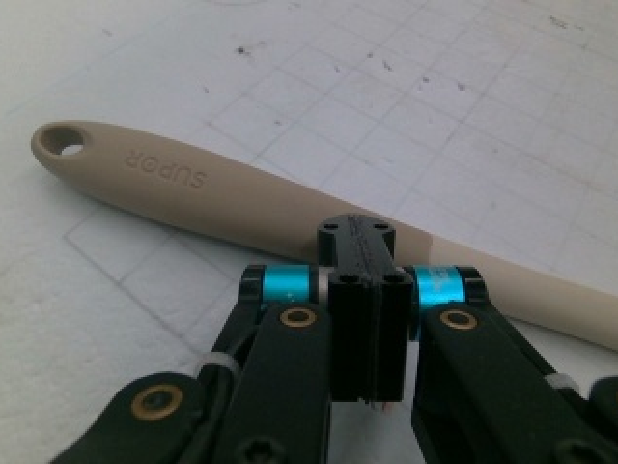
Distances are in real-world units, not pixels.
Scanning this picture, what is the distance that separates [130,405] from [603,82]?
20.3 centimetres

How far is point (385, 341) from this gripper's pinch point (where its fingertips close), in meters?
0.045

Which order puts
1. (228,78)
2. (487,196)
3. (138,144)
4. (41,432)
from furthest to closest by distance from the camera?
(228,78) > (487,196) > (138,144) > (41,432)

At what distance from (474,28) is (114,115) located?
0.156 m

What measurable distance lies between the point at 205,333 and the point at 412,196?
74 mm

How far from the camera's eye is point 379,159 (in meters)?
0.140

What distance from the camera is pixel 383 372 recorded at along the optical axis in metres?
0.070

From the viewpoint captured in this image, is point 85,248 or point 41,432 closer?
point 41,432

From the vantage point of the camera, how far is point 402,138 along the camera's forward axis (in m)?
0.146

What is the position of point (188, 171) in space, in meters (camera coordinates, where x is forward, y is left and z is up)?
(0.115, 0.033, 0.017)

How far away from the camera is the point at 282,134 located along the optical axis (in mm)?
144

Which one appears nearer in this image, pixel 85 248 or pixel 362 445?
pixel 362 445

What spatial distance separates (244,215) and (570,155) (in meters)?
0.117

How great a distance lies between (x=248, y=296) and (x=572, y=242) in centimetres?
10.5

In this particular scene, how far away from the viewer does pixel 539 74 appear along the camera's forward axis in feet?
0.558

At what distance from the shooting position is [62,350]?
0.101m

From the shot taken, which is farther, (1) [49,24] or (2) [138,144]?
(1) [49,24]

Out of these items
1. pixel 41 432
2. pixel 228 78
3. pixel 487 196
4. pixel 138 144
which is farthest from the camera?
pixel 228 78

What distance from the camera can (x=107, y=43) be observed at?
16.7 centimetres

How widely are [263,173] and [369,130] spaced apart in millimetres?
53

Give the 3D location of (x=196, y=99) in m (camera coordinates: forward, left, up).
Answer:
(0.151, 0.041, 0.048)

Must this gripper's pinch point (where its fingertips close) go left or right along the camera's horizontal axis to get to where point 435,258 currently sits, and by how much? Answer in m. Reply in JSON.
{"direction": "right", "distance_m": 0.021}

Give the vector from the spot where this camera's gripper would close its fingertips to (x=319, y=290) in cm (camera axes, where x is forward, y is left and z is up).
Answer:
(-4.0, 0.9, -0.4)

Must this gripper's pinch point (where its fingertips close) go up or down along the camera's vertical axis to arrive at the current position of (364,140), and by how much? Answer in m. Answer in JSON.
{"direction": "up", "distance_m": 0.038}

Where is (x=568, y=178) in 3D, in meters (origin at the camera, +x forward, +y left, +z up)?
(0.140, -0.088, 0.018)

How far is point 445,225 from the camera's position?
0.416 ft

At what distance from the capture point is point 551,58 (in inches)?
6.95
